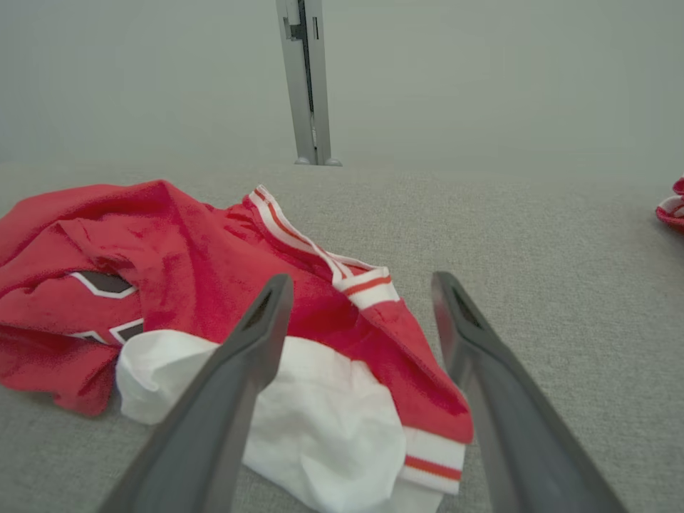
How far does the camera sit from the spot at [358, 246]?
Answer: 27.8 centimetres
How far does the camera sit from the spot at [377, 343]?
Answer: 16.5 centimetres
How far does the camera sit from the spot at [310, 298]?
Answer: 19.3 centimetres
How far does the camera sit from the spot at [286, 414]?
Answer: 13.6 centimetres
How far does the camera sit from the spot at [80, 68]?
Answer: 74.9 centimetres
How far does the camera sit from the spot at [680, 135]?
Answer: 60.9 centimetres
